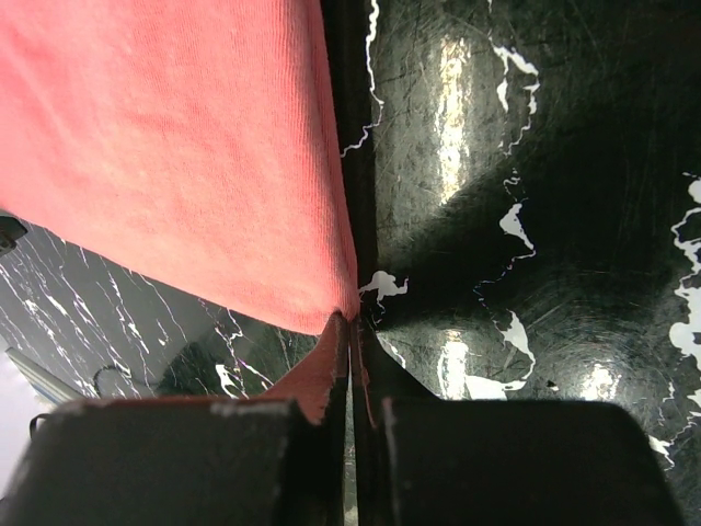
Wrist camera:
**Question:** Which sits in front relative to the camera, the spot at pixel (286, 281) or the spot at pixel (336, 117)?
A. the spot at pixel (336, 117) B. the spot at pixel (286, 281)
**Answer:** A

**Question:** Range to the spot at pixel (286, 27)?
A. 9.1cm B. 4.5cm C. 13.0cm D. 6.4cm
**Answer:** A

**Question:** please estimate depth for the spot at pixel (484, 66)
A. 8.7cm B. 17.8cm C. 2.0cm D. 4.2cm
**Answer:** A

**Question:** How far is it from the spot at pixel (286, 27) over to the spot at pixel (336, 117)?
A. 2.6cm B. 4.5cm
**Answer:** A

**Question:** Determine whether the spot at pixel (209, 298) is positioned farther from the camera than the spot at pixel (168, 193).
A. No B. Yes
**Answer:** B

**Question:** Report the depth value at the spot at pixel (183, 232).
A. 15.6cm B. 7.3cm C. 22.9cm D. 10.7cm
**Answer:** A

